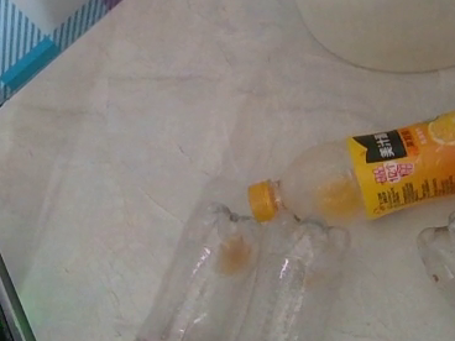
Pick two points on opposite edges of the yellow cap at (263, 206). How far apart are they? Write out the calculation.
True size ≈ 2.9 cm
Opposite edges: (258, 183), (267, 221)
Apparent size = √((267 − 258)² + (221 − 183)²) = 39 px
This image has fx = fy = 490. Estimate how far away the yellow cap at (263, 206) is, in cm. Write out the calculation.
Distance from the camera = focal length × true size ÷ apparent size = 490 × 2.9 ÷ 39 = 36.4 cm
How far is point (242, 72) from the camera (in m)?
0.483
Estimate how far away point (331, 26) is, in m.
0.400
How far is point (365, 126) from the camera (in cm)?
41.0
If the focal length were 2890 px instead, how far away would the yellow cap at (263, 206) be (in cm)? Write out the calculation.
Distance from the camera = focal length × true size ÷ apparent size = 2890 × 2.9 ÷ 39 = 214.9 cm
